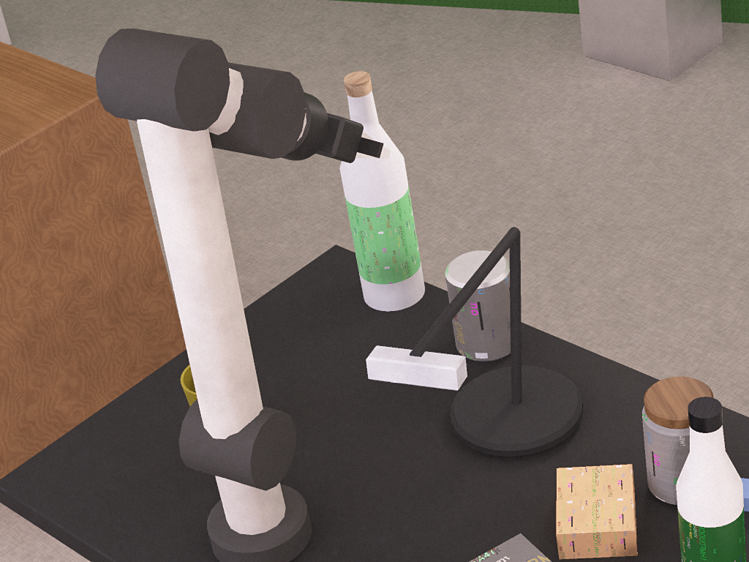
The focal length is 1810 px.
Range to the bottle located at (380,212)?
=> Around 6.9 feet
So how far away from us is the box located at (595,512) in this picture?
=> Around 5.9 feet
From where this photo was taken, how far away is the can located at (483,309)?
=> Around 6.7 feet
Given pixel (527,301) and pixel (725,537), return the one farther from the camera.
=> Pixel (527,301)
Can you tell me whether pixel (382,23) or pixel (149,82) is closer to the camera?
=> Pixel (149,82)
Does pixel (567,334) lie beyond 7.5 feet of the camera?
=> Yes
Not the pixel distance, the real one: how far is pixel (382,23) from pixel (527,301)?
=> Around 4.3 feet
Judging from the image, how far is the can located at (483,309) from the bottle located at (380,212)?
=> Around 0.6 feet
